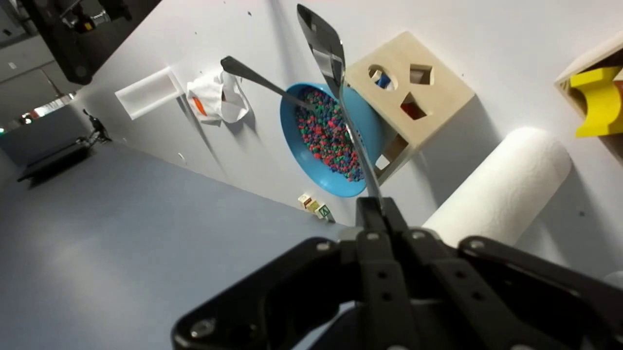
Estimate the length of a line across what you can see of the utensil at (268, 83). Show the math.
True size ≈ 13.8 cm
Edge pixels: (221, 60), (311, 105)
Apparent size = √((311 − 221)² + (105 − 60)²) = 101 px
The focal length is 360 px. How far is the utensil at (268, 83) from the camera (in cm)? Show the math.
Distance = focal length × true size ÷ apparent size = 360 × 13.8 ÷ 101 = 49.2 cm
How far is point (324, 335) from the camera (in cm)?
8.7
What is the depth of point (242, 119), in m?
1.173
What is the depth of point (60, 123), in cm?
512.1
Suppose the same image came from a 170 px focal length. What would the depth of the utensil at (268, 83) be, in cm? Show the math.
Distance = focal length × true size ÷ apparent size = 170 × 13.8 ÷ 101 = 23.2 cm
